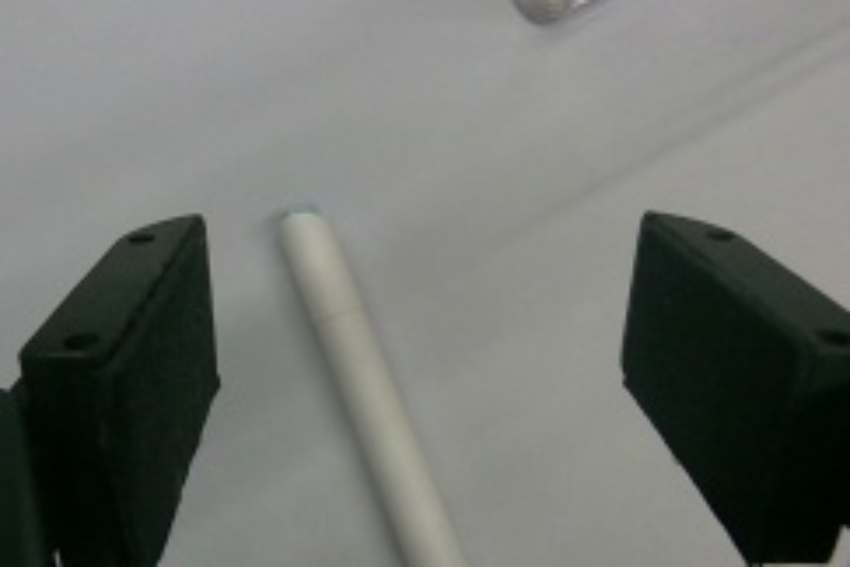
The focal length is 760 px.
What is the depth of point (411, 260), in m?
0.193
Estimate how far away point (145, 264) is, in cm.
9.3
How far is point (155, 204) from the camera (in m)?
0.190
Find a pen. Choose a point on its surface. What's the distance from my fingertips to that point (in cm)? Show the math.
Where the fingertips would meet: at (404, 272), depth ≈ 10.8 cm
Pen: at (383, 453), depth ≈ 17.9 cm
Ahead = object depth − fingertip depth = 17.9 − 10.8 = 7.1 cm
Right of the fingertips ≈ -0.2 cm
Down from the fingertips ≈ 3.9 cm
Straight-line distance = √(ahead² + right² + down²) = √(7.1² + (-0.2)² + 3.9²) = 8.1 cm
